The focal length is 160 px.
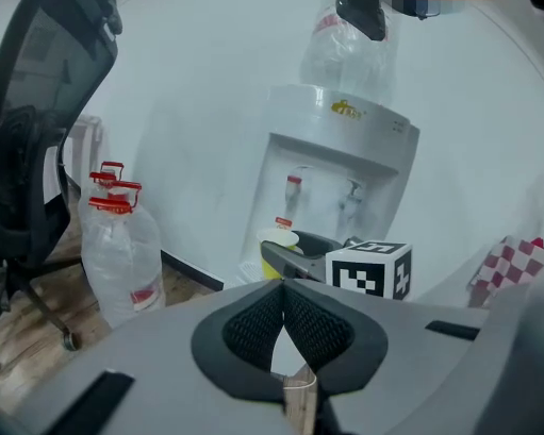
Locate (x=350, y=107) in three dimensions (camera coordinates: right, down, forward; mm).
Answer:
(133, -184, 217)

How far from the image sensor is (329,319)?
70 mm

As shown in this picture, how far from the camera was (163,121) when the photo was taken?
62.1 cm

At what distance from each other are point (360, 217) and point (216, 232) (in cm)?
58.6

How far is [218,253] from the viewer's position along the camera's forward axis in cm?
72.2

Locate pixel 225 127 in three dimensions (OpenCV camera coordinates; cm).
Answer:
(-18.8, -35.3, 56.3)

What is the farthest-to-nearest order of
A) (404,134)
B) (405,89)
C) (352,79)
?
(405,89)
(352,79)
(404,134)

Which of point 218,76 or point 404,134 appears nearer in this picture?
point 404,134

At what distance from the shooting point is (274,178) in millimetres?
301

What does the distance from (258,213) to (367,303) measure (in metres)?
0.268

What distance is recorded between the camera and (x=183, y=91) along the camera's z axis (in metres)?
0.560

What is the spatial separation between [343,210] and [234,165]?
1.493 ft

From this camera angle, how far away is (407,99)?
38.2cm

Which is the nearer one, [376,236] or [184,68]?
[376,236]

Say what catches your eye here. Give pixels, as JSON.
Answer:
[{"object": "black office chair", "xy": [34, 177]}]

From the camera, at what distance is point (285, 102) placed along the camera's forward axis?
0.242 metres

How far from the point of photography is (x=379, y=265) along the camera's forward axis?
0.126 m

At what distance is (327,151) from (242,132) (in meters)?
0.415
